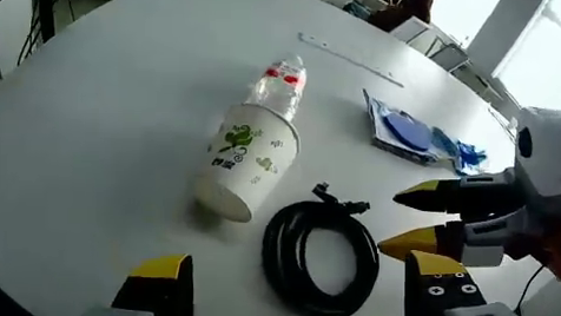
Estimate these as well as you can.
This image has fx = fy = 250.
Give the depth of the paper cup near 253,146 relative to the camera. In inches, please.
7.1 inches, roughly.

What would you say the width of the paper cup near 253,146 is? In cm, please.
5.8 centimetres wide.

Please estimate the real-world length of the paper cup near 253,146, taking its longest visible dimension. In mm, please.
Maybe 93 millimetres.

